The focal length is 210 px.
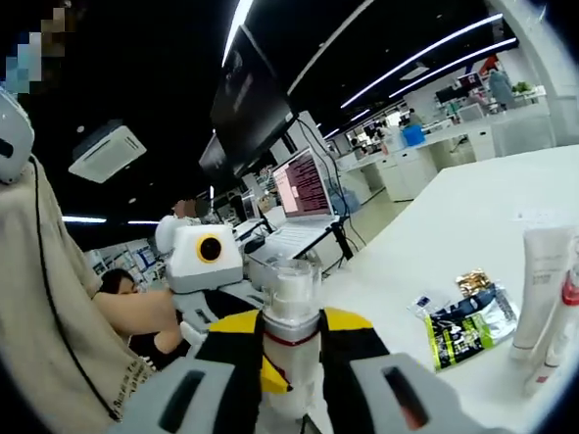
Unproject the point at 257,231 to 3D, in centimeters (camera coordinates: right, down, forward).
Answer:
(-23.2, 10.5, 146.6)

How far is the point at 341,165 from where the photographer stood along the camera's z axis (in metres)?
3.742

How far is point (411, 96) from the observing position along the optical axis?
13.589 feet

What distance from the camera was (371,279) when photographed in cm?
46.5

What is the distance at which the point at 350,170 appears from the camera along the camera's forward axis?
3615 mm

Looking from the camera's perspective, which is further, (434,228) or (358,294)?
(434,228)

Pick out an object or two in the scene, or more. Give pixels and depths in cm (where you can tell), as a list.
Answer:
- open laptop (305,185): 68.9 cm
- white table (471,210)
- white tube (538,288)
- red-collared pump bottle (565,313)

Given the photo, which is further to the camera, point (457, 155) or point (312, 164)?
point (457, 155)

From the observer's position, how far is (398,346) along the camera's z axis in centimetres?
24.8

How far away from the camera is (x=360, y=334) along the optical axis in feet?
0.247

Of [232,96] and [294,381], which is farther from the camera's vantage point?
[232,96]

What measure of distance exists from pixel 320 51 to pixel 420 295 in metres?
3.264

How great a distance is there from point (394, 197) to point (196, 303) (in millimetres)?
3104

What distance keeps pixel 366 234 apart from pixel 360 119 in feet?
13.608

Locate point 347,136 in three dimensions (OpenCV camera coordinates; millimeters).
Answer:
(1602, -2243, 5275)

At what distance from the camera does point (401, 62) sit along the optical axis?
3.087 metres

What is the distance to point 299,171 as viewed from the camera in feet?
2.275

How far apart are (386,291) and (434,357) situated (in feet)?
0.697
